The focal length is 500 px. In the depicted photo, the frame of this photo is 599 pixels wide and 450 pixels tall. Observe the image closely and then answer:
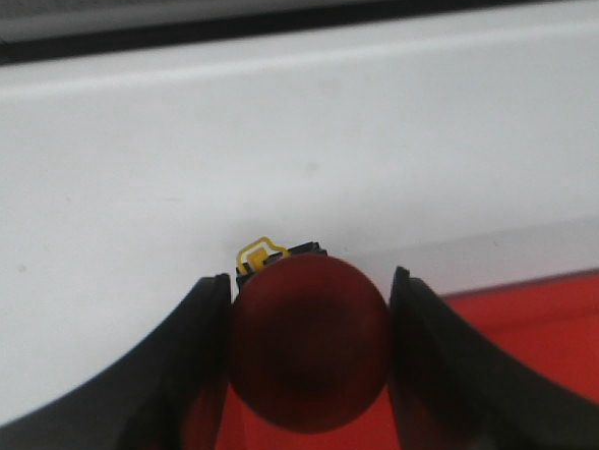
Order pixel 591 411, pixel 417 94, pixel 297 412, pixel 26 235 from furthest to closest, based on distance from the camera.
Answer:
pixel 417 94 → pixel 26 235 → pixel 297 412 → pixel 591 411

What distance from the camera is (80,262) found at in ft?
0.90

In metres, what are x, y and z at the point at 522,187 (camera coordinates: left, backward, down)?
(-0.130, -0.289, -0.022)

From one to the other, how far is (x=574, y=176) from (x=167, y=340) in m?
0.28

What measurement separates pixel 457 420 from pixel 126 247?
0.23 m

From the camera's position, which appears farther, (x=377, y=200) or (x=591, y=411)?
(x=377, y=200)

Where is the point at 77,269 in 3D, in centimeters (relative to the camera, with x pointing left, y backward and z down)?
(11.8, -27.2, 2.3)

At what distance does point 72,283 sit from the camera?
271 mm

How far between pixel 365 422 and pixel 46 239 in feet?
0.64

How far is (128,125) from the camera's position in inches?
11.16

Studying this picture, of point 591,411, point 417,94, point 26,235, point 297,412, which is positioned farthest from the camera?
point 417,94

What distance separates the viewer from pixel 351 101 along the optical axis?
293 mm

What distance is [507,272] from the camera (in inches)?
11.03

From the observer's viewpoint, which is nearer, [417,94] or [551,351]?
[551,351]

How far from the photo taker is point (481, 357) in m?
0.08

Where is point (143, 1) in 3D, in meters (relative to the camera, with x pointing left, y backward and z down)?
(0.071, -0.225, -0.102)

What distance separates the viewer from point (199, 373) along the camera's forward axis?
9.0 centimetres

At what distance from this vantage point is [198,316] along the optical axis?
99mm

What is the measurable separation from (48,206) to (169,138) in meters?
0.07

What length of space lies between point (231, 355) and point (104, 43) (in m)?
0.24

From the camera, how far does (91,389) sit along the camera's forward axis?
0.245ft
